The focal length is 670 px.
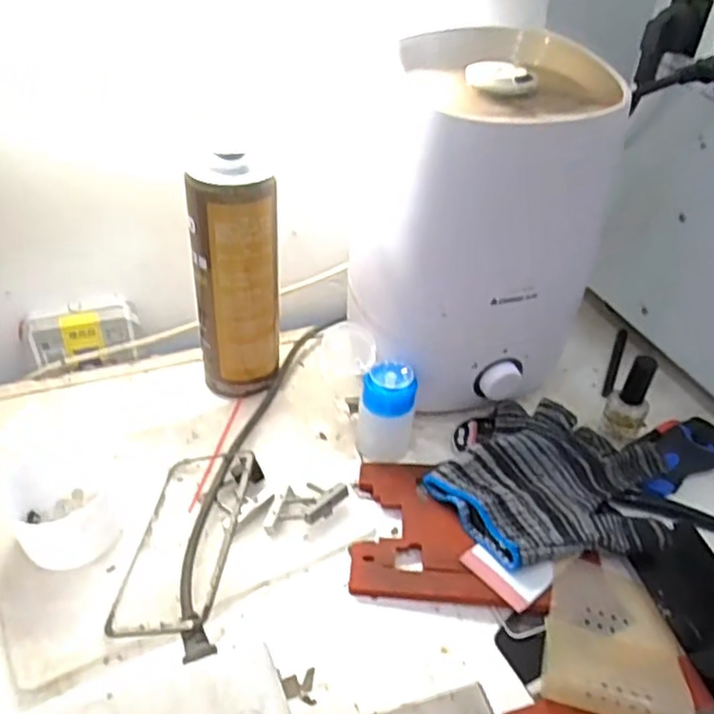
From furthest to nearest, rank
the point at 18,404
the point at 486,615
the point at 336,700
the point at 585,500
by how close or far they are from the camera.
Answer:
the point at 18,404 → the point at 585,500 → the point at 486,615 → the point at 336,700

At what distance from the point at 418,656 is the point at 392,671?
1.9 centimetres

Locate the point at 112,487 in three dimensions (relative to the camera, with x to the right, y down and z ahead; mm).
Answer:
(-173, 93, 478)

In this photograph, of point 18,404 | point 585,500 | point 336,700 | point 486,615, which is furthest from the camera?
point 18,404

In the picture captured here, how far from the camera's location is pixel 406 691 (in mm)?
396

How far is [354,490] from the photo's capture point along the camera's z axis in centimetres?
50.0

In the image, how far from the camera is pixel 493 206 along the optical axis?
44.1 centimetres

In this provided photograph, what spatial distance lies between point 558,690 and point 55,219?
0.495 metres

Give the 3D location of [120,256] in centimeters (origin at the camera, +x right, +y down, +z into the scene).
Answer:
(-20.2, -8.6, 57.6)

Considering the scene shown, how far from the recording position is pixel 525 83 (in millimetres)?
450

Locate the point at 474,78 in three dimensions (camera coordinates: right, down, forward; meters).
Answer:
(0.080, -0.190, 0.459)

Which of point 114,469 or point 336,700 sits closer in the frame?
point 336,700

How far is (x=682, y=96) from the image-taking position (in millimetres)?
537

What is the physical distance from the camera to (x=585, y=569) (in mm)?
451

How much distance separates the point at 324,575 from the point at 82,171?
1.187 ft

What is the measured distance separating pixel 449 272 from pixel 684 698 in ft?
0.955

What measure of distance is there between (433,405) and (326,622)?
20.1 centimetres

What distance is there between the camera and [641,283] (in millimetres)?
624

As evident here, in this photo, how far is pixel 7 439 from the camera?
0.527 m

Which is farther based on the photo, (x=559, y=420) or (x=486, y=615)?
(x=559, y=420)

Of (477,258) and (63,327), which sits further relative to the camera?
(63,327)

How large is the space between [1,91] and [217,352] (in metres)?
0.243

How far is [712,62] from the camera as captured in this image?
1.584 ft
